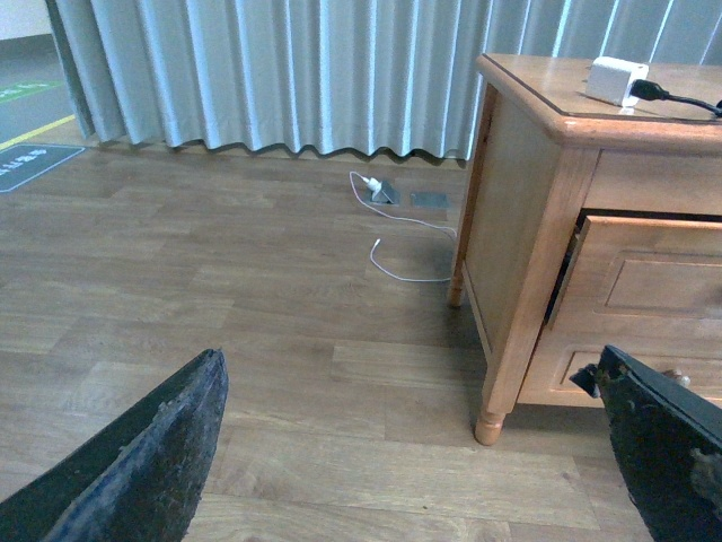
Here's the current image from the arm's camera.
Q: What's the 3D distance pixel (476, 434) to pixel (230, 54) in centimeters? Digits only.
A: 156.1
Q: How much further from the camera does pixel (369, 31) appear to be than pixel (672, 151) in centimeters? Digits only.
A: 113.7
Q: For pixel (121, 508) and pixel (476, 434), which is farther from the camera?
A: pixel (476, 434)
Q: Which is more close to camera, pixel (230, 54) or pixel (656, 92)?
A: pixel (656, 92)
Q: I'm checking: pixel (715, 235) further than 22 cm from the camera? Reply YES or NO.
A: YES
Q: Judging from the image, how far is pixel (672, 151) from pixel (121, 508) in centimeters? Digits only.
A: 50.3
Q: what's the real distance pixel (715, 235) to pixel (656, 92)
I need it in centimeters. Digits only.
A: 17.6
